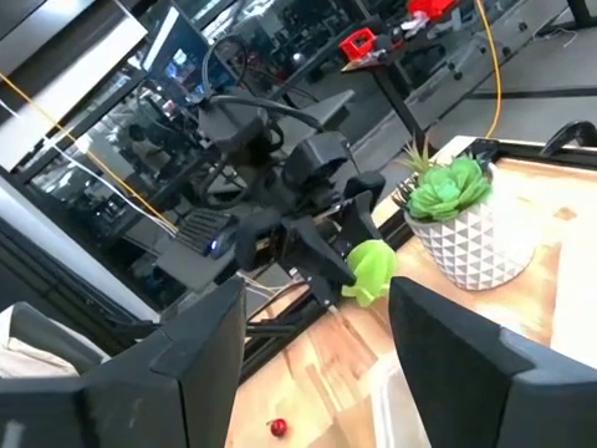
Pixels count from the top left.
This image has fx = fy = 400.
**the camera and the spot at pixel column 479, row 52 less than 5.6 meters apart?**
Yes.

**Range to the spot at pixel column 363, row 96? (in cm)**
413.3 centimeters.

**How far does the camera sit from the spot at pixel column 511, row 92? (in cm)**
295.3 centimeters.

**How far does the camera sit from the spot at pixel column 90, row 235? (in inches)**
146.9 inches.

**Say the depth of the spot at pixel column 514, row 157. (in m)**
0.731 meters.

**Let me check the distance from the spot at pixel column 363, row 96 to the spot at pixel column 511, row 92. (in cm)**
151.2 centimeters.

